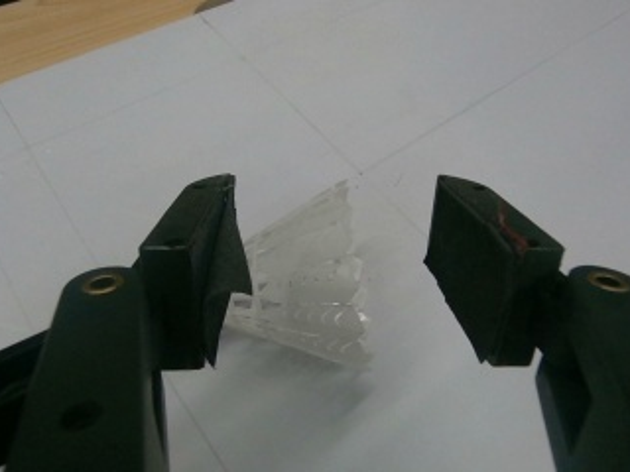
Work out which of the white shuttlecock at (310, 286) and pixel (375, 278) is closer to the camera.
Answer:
Looks like the white shuttlecock at (310, 286).
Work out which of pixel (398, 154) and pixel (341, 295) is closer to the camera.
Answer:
Looks like pixel (341, 295).
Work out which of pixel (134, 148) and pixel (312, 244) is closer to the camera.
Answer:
Looks like pixel (312, 244).
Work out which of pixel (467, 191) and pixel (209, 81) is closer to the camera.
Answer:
Looks like pixel (467, 191).
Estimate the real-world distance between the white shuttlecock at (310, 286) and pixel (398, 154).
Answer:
About 11.7 centimetres.
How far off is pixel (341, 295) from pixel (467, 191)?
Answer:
Best guess: 4.2 centimetres.
